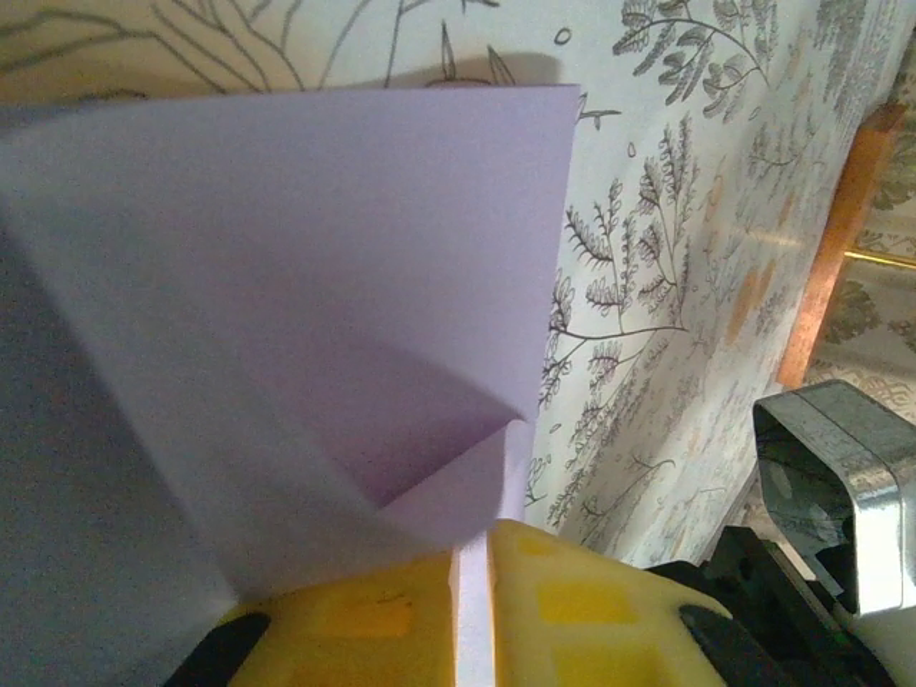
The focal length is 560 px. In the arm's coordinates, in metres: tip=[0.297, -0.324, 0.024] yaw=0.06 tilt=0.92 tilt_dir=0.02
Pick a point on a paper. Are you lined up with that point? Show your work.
Paper: pixel (286, 271)
Where the gripper would land if lowered vertically: (436, 526)
Gap right in the picture ≈ -0.021 m
Gap up in the picture ≈ 0.054 m
Picture right, in the arm's axes = (cos(yaw), sin(yaw)) = (cos(0.06), sin(0.06)) = (0.998, 0.060)
Picture up, in the arm's axes = (-sin(yaw), cos(yaw)) = (-0.060, 0.998)
Move = gap right × picture right + gap up × picture up = -0.021 × (0.998, 0.060) + 0.054 × (-0.060, 0.998) = (-0.024, 0.053) m
Target = tip + move = (0.297, -0.324) + (-0.024, 0.053) = (0.273, -0.271) m
Length of the move = √((-0.024)² + 0.053²) = 0.058 m
Lined up (within 0.02 m)? 0.058 ≥ 0.02, so no
